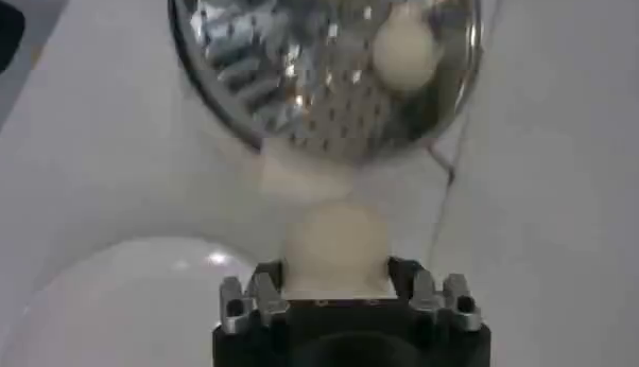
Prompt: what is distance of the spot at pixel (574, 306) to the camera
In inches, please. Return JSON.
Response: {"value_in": 26.3}

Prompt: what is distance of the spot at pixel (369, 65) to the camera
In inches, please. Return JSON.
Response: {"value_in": 15.1}

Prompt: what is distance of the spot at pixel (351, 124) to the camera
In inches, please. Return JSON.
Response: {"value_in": 14.6}

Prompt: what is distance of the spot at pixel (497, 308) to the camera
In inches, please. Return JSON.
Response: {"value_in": 23.7}

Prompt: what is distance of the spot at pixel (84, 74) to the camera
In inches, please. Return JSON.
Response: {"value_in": 16.3}

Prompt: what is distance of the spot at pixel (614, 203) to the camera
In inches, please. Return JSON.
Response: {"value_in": 28.8}

